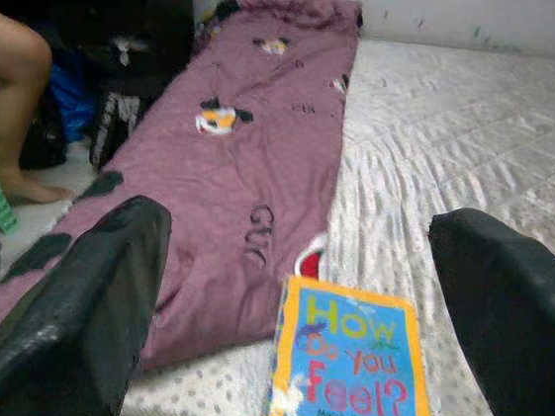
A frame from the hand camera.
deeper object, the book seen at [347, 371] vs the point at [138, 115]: The point at [138, 115]
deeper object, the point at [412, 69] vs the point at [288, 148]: The point at [412, 69]
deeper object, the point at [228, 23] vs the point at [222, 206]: The point at [228, 23]
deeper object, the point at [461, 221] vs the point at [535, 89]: The point at [535, 89]
